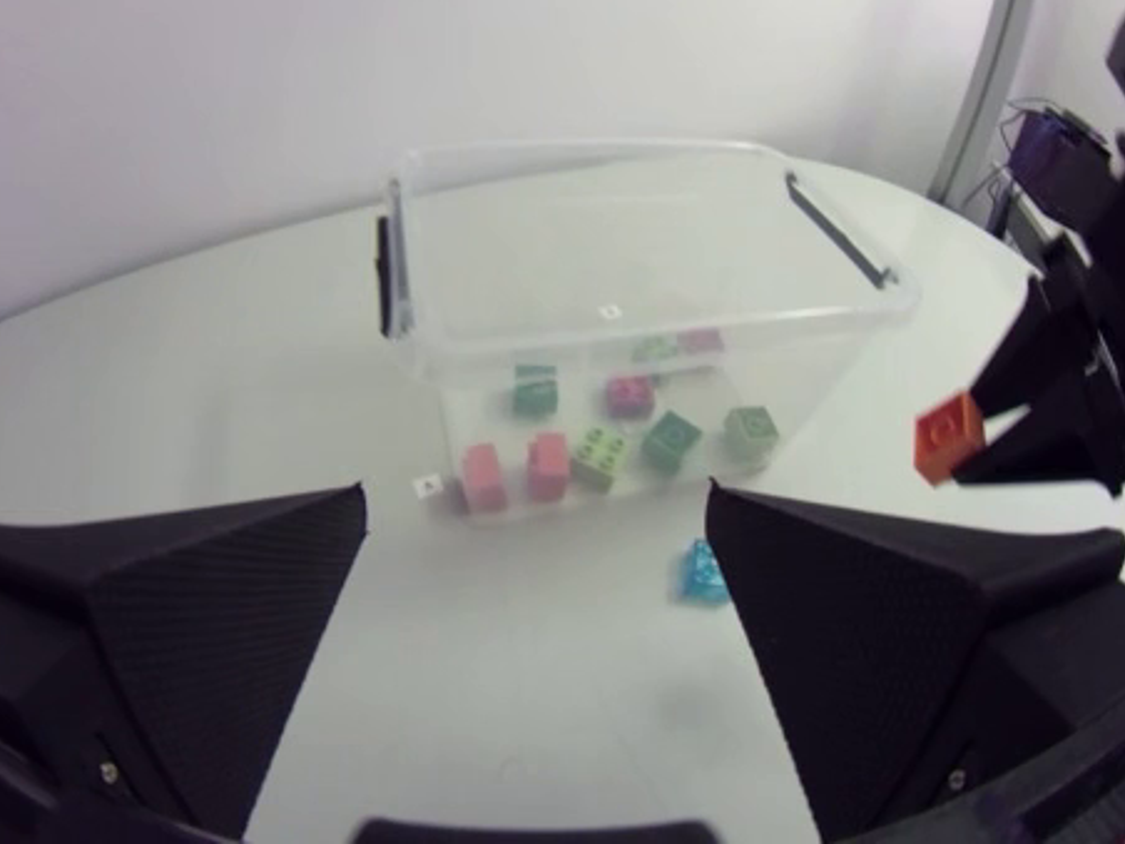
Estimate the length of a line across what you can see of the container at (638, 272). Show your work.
True span ~ 23.2 cm
Edges: (635, 143), (666, 485)
Span in the image = sqrt((666 - 635)**2 + (485 - 143)**2) = 343 px
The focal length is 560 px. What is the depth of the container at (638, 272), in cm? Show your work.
Distance from the camera = focal length * true span / span in the image = 560 * 23.2 / 343 = 37.9 cm
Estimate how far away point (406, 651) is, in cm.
28.6
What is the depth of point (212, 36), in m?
0.42
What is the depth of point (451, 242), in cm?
36.4
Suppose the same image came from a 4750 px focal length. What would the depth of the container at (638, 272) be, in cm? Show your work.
Distance from the camera = focal length * true span / span in the image = 4750 * 23.2 / 343 = 321.3 cm
